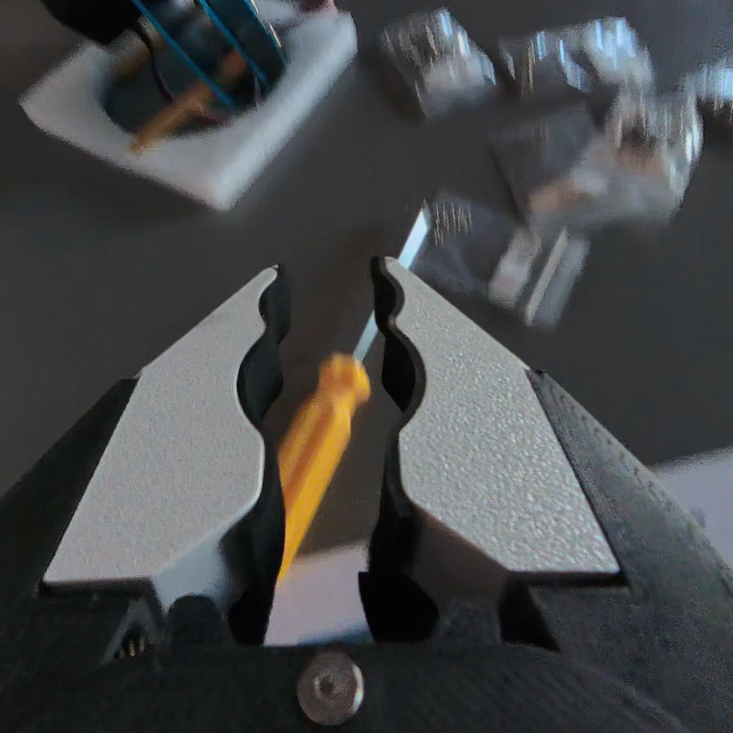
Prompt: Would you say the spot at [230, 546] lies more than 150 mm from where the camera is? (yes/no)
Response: no

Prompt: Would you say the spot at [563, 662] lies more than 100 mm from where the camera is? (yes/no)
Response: no

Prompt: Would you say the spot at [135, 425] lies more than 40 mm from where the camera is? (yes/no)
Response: yes

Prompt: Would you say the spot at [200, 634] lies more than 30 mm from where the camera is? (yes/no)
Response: yes

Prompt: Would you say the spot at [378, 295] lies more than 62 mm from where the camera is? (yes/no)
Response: yes

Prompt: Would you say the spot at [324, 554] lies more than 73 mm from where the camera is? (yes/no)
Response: yes

